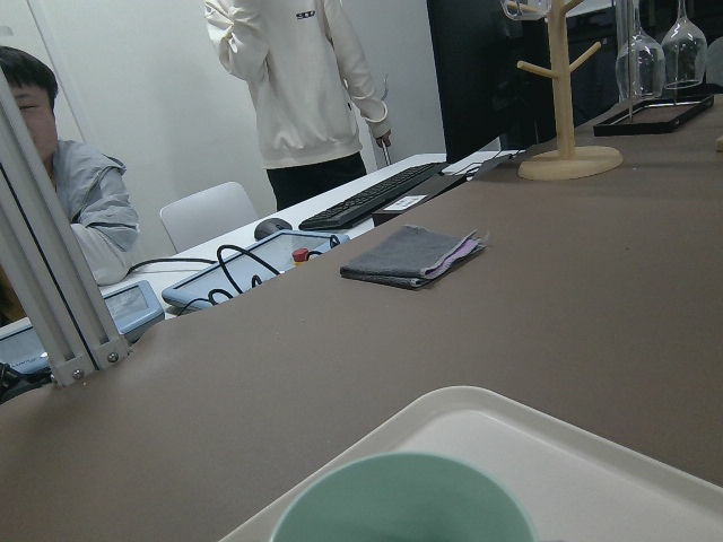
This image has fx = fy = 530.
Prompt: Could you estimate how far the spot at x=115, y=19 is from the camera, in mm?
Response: Approx. 2162 millimetres.

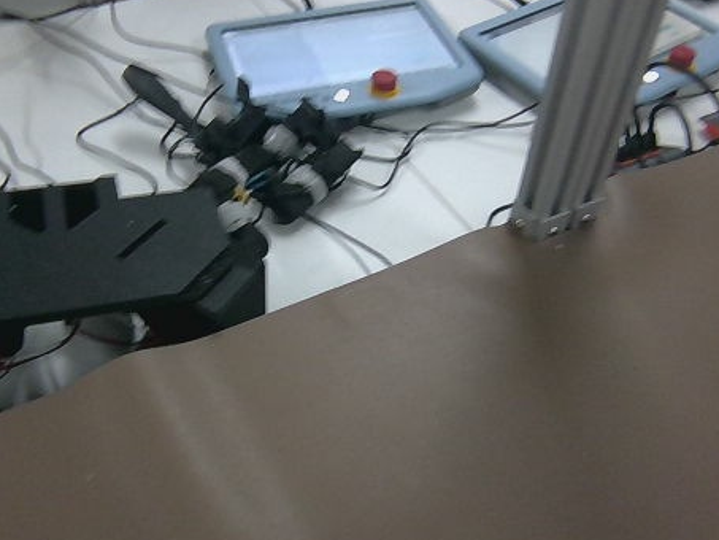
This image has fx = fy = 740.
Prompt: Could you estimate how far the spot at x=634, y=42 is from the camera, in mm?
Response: Approx. 426 millimetres.

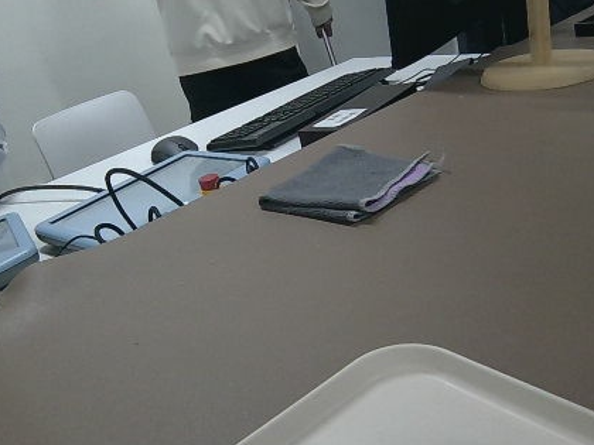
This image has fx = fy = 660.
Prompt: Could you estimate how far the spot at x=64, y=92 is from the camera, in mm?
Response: Approx. 2420 millimetres.

